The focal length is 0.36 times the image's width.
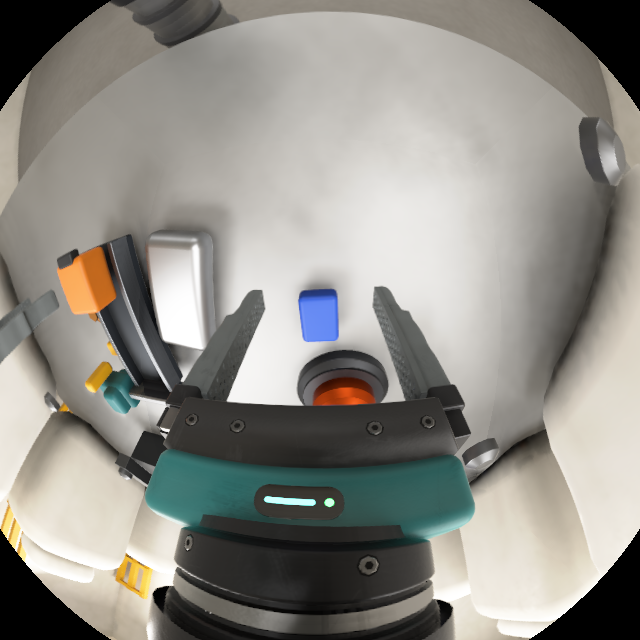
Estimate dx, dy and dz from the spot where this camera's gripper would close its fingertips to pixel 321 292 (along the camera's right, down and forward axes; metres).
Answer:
(0.003, -0.018, 0.121)

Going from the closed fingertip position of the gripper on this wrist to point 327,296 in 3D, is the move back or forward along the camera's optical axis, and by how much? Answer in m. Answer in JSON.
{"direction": "forward", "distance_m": 0.113}

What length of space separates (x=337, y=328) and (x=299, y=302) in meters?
0.062

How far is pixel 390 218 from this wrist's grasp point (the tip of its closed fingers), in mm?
161

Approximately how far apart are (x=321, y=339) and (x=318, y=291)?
2.57 inches

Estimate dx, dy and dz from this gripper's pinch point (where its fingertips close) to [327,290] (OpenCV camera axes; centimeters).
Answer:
(1.1, -2.1, 12.6)

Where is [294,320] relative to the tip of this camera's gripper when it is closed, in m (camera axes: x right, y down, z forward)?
(-0.035, 0.017, 0.163)

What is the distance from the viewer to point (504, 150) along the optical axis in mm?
180

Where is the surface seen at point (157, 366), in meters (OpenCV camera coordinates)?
(-0.271, 0.078, 0.313)

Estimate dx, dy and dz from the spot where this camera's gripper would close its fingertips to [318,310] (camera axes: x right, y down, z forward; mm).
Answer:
(-1, 4, 119)

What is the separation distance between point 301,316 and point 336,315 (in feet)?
0.147

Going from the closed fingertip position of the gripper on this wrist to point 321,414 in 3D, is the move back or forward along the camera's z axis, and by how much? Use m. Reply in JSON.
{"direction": "back", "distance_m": 0.108}

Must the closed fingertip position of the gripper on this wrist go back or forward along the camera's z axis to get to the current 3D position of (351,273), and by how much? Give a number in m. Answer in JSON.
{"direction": "forward", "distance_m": 0.124}

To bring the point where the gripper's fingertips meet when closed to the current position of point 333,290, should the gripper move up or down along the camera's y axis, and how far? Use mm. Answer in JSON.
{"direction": "up", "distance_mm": 22}

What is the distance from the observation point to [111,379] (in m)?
0.330

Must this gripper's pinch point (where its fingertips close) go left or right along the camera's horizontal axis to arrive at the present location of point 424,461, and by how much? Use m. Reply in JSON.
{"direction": "right", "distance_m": 0.026}

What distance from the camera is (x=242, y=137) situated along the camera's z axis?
0.655 feet

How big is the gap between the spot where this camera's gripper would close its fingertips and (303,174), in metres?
0.163

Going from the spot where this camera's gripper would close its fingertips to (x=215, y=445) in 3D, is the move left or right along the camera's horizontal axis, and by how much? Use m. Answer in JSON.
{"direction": "left", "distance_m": 0.026}

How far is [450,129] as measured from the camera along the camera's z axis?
0.595 ft
